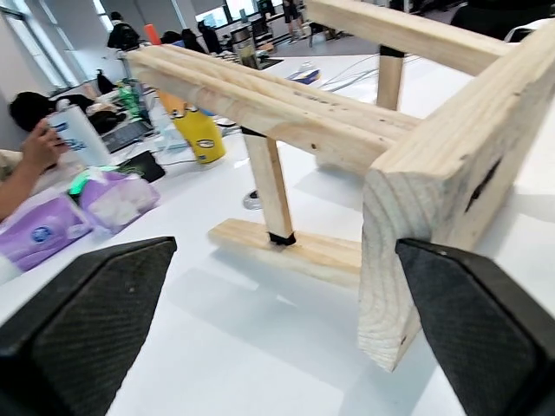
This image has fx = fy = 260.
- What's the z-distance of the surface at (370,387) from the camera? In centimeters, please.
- Around 16.7 centimeters.
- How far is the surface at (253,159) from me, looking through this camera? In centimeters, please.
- Around 16.0 centimeters.
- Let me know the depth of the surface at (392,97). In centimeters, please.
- Around 26.5 centimeters.
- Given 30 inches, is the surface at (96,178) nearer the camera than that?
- Yes.
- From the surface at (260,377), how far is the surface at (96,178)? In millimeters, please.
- Around 396 millimeters.
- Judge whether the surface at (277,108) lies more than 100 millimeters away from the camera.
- Yes.
